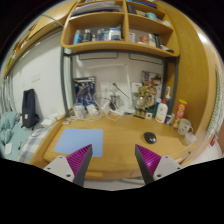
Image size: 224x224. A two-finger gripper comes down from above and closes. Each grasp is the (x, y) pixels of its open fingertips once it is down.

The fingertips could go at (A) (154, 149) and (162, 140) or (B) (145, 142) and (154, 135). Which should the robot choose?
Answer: B

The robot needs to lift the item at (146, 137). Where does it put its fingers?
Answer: [[145, 143], [157, 139]]

